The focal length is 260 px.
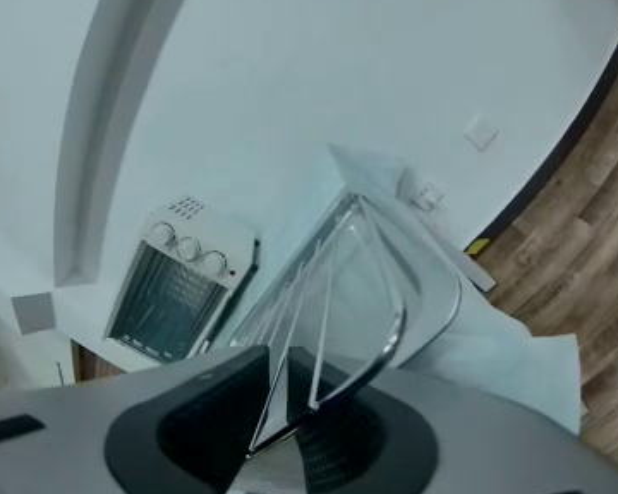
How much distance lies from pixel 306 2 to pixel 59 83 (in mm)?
720

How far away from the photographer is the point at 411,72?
1.891 feet

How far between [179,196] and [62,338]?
1214mm

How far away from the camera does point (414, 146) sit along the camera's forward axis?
2.239ft

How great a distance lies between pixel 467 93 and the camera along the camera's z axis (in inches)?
23.46

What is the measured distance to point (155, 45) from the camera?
20.89 inches

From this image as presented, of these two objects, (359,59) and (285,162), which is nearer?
(359,59)

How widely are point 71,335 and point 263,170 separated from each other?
1428 mm

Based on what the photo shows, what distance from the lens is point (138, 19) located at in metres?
0.483

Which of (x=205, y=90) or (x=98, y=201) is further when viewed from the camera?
(x=98, y=201)

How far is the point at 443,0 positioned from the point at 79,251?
5.156 ft

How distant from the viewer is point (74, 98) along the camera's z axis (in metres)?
0.484

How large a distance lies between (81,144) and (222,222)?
0.581 meters

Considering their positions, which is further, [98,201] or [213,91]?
[98,201]

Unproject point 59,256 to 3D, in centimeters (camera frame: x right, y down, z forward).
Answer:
(-97.9, 6.5, 76.8)

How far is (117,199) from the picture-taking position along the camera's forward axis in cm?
78.8

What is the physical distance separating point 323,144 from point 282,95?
0.176 metres

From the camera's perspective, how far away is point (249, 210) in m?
0.803

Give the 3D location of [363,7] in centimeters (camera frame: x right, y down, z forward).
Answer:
(15.2, -58.5, 49.0)

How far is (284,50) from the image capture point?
55.4cm

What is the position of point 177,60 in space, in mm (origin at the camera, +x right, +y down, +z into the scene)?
(-359, -516, 560)
